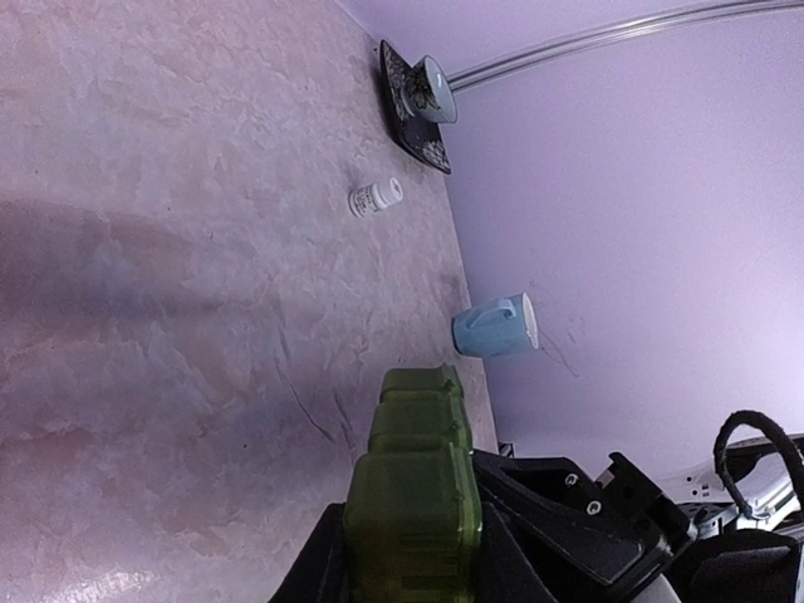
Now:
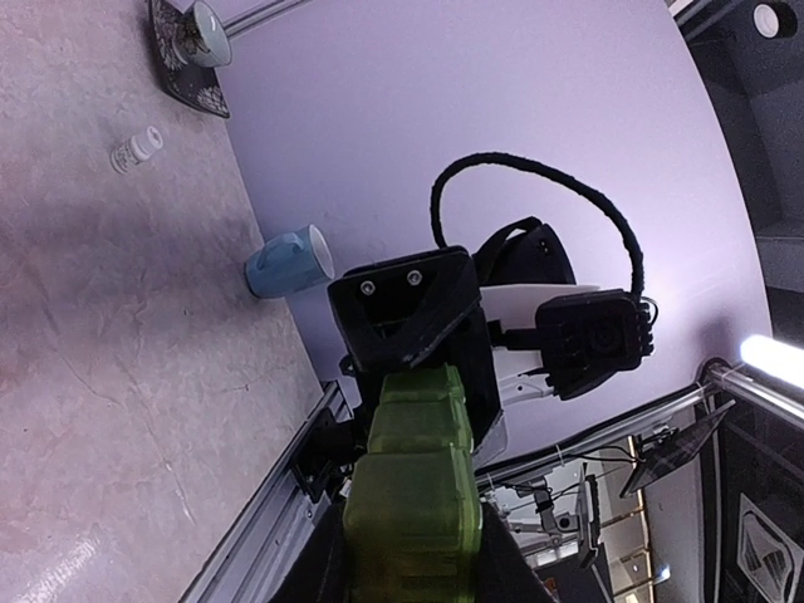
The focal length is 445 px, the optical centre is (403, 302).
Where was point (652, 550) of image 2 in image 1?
out of view
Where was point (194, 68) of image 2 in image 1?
[420, 121]
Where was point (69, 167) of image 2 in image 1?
[313, 204]
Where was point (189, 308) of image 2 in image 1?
[403, 355]
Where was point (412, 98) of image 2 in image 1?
[625, 177]
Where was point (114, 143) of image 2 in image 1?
[353, 186]
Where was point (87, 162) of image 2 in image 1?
[328, 201]
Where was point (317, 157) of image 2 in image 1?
[529, 224]
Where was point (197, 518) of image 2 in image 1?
hidden
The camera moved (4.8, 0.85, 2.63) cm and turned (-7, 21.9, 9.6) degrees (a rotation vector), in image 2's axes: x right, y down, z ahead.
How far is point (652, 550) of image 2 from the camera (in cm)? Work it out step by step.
Match in image 1: out of view, so can't triangulate
Estimated depth: about 437.3 cm
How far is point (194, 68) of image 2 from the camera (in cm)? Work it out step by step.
Match in image 1: (420, 121)
Lens distortion: too large to triangulate
Estimated depth: about 56.3 cm
